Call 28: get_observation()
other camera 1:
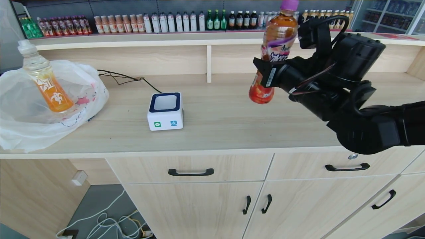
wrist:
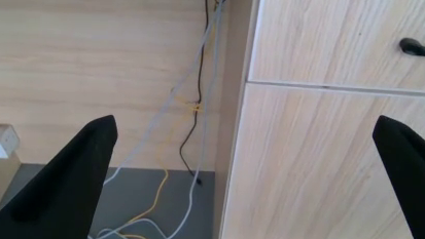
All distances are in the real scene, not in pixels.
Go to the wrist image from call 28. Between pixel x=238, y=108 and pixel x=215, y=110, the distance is 27.0 in.
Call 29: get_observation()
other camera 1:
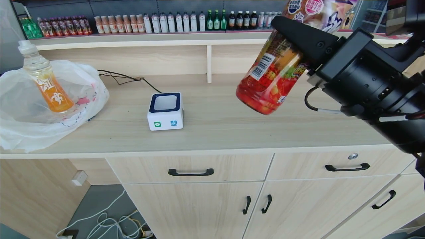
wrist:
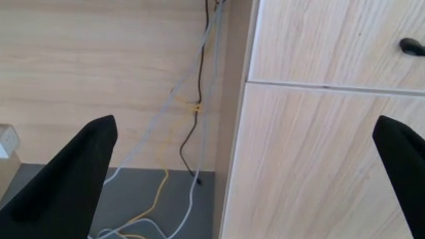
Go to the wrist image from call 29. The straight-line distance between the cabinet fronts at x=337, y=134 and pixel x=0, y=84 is 42.0 in.
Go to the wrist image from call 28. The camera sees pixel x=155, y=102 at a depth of 45.0 in.
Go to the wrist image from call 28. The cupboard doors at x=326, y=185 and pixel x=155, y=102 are 27.9 in apart.
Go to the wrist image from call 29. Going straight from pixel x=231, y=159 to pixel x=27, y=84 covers 34.2 in.
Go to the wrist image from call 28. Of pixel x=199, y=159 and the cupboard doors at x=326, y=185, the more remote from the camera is pixel x=199, y=159.
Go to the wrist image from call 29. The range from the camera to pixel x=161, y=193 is 50.7 in.
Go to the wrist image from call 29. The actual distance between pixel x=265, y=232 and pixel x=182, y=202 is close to 24.8 in.
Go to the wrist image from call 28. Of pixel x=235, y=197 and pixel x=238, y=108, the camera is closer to pixel x=238, y=108.
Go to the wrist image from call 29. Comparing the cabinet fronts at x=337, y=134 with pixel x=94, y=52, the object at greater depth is pixel x=94, y=52.
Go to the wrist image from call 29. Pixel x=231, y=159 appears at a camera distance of 20.7 in.
